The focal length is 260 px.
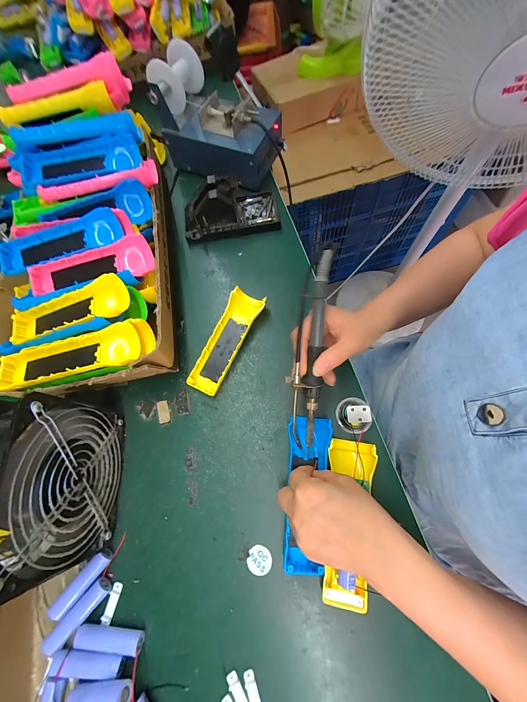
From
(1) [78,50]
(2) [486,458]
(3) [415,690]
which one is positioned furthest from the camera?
(1) [78,50]

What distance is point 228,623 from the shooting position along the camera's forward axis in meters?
0.269

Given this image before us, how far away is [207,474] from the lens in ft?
1.054

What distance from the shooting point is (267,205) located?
452mm

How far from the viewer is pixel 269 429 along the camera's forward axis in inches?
13.17

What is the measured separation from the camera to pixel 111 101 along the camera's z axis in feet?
1.182

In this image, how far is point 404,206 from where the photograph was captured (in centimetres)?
91.5

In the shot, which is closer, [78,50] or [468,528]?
[468,528]

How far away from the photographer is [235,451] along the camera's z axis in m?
0.327

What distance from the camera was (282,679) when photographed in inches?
9.98

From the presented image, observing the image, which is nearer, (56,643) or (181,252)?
(56,643)

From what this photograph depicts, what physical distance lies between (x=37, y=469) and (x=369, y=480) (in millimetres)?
312

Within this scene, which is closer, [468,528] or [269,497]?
[468,528]

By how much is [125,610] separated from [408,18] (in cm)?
64.8

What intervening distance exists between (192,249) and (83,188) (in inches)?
6.31

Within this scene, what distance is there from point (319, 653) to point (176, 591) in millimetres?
156

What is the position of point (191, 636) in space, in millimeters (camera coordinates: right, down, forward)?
(-74, 293, 269)

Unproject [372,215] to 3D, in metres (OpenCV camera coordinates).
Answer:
(0.385, -0.476, 0.923)

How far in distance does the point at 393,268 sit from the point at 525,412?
1262mm

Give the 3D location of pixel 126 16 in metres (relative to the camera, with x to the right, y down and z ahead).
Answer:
(-0.258, -0.634, 0.496)

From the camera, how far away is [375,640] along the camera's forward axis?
0.259 metres

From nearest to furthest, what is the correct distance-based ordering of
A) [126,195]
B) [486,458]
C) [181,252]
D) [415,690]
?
[486,458]
[415,690]
[126,195]
[181,252]

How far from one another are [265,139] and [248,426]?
44.7cm
